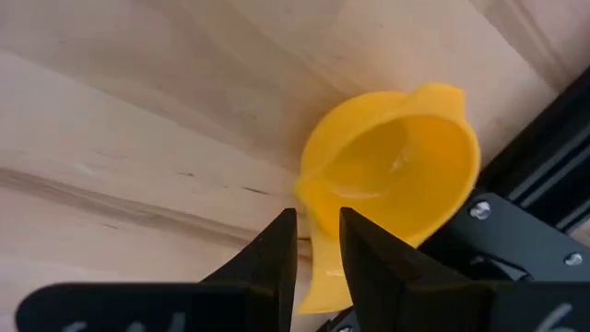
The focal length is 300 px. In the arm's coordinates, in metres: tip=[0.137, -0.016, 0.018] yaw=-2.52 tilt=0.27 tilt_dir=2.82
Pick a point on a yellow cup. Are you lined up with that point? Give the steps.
Yellow cup: pixel (390, 161)
Going straight down, the gripper lands at: (311, 189)
Gap right in the image ≈ 0.037 m
Gap up in the image ≈ 0.004 m
Image right, in the arm's axes = (cos(yaw), sin(yaw)) = (cos(-2.52), sin(-2.52)) = (-0.813, -0.582)
Image up, in the arm's axes = (-sin(yaw), cos(yaw)) = (0.582, -0.813)
Move = gap right × image right + gap up × image up = 0.037 × (-0.813, -0.582) + 0.004 × (0.582, -0.813) = (-0.028, -0.025) m
Goal = tip + move = (0.137, -0.016) + (-0.028, -0.025) = (0.109, -0.041) m
Distance to move = √((-0.028)² + (-0.025)²) = 0.038 m
Lined up (within 0.02 m)? 0.038 ≥ 0.02, so no
